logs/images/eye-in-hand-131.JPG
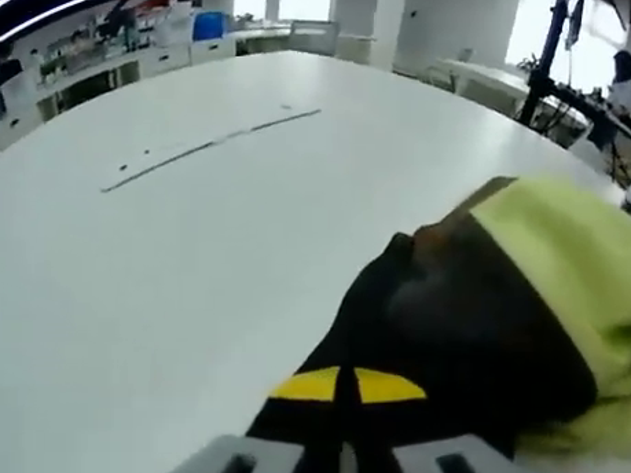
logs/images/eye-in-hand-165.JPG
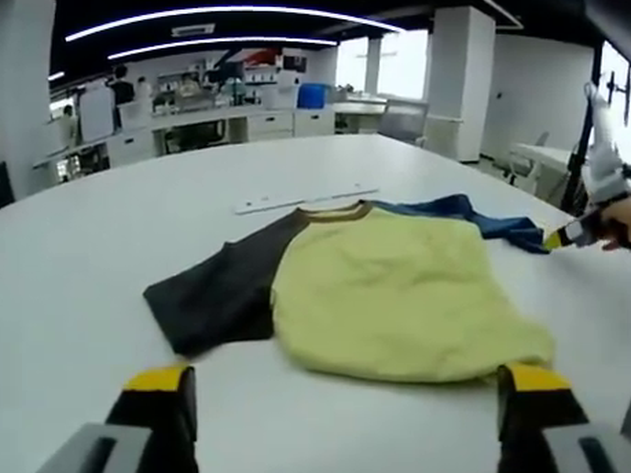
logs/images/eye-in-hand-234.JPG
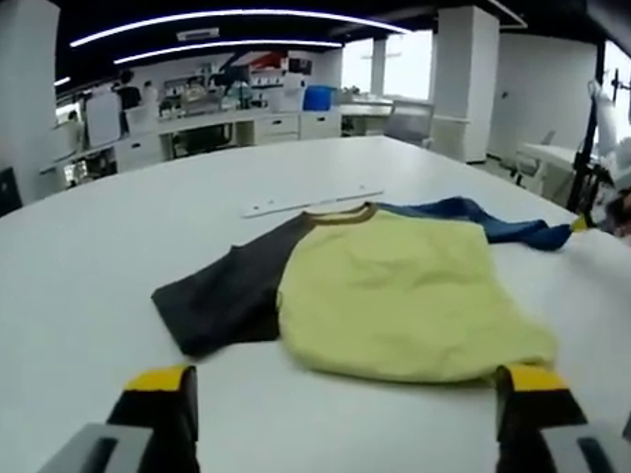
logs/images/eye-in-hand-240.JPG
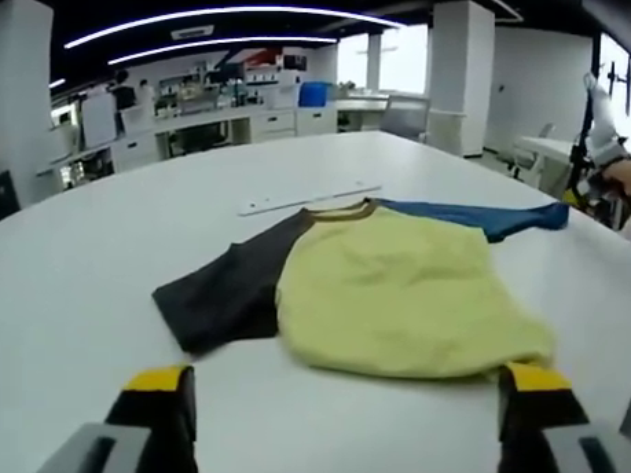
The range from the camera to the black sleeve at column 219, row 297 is 0.293 m.
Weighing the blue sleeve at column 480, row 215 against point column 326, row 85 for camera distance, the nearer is the blue sleeve at column 480, row 215.
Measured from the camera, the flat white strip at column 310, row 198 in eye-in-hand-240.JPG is 0.548 m away.
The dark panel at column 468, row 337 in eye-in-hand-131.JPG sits 0.091 m from the camera.
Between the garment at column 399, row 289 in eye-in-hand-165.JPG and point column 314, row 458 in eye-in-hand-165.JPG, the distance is 0.202 m.
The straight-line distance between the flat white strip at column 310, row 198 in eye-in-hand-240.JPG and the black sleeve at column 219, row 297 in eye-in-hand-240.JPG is 0.303 m.
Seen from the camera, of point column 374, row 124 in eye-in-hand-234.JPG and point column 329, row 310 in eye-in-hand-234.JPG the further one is point column 374, row 124 in eye-in-hand-234.JPG.
